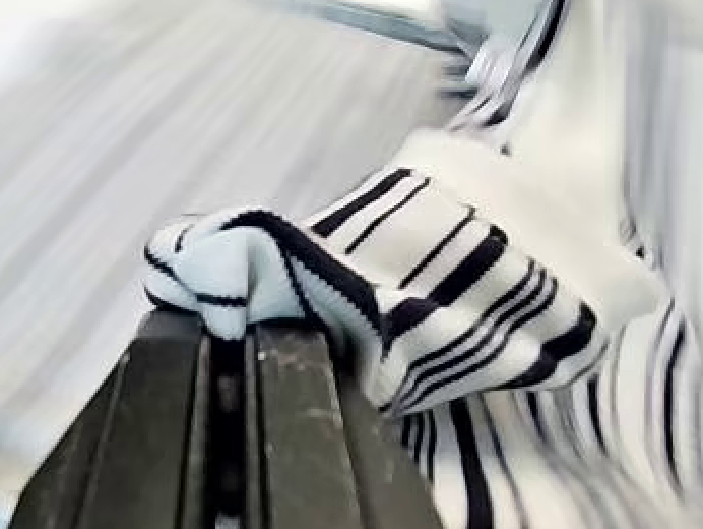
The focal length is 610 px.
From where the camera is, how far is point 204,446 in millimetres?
61

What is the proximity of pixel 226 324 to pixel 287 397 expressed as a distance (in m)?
0.015

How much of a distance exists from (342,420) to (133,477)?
0.022 metres

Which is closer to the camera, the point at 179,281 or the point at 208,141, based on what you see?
the point at 179,281

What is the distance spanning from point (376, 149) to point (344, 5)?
0.142 metres

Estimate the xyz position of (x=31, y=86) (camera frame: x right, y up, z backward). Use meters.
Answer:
(-0.161, 0.091, -0.292)

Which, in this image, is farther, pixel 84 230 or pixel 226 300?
pixel 84 230

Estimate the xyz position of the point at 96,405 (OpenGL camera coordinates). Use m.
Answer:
(-0.028, -0.016, -0.064)

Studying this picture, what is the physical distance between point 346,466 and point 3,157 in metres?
0.254

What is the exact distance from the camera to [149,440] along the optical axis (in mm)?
60

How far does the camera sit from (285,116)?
28.5 cm

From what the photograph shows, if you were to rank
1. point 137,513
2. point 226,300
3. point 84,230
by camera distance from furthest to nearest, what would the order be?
point 84,230
point 226,300
point 137,513

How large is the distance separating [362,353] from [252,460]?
0.90 inches

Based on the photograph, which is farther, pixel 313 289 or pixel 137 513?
pixel 313 289

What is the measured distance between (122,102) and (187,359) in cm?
25.1

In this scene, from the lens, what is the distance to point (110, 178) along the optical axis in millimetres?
249

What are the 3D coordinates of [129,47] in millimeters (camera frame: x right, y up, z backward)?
(-121, 118, -322)

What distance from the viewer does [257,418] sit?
6.5cm

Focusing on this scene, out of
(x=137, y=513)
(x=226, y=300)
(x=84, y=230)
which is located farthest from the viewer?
(x=84, y=230)

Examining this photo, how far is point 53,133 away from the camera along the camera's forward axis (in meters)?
0.266

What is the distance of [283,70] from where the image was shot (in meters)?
0.315

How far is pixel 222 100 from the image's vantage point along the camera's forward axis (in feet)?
0.960

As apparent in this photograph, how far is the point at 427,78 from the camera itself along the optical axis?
0.314 metres
